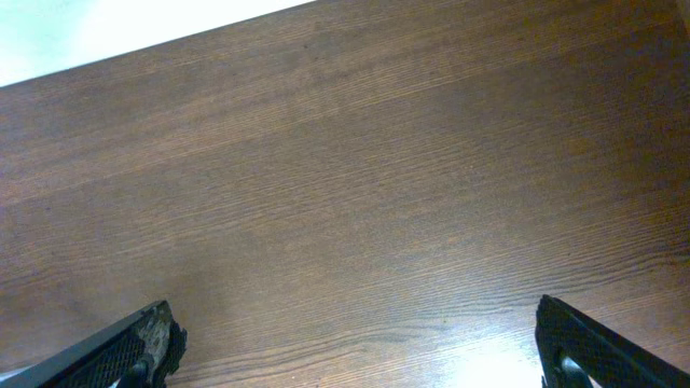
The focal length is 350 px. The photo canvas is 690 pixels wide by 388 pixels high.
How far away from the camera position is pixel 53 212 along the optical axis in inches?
16.51

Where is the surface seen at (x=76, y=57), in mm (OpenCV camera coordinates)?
(-333, -169, 433)

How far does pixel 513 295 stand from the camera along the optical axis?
0.393 meters

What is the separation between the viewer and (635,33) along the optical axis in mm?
418

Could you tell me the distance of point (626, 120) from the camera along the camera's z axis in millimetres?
408

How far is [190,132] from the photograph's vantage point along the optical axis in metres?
0.423

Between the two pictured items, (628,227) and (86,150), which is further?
(86,150)

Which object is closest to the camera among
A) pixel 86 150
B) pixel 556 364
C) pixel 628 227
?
pixel 556 364

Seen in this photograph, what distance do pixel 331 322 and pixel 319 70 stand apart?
0.979ft

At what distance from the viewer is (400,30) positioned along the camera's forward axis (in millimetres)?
428

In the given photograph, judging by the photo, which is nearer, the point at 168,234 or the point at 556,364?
the point at 556,364

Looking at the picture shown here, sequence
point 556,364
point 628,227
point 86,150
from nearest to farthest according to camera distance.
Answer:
point 556,364, point 628,227, point 86,150

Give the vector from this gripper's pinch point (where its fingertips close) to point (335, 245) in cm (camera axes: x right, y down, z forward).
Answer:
(-0.7, 2.6, 31.0)

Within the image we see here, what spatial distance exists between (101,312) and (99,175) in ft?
0.533

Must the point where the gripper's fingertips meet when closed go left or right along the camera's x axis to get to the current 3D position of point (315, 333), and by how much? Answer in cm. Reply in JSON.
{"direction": "left", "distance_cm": 3.0}

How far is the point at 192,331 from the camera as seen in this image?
401mm

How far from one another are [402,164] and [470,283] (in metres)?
0.157

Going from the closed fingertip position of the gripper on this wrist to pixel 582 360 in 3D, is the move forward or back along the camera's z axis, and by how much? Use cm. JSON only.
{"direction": "back", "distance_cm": 2.4}

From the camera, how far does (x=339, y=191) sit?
0.411m

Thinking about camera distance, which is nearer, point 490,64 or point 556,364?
point 556,364

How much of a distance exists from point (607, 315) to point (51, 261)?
0.648 m

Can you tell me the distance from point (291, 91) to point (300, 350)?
0.304m

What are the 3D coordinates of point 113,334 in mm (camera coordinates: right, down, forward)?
(-48, 30, 72)

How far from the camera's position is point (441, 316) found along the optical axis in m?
0.394

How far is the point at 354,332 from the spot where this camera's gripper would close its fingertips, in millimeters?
325

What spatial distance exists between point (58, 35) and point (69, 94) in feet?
0.223

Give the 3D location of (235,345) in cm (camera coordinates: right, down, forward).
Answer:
(-12.1, 17.4, 39.8)
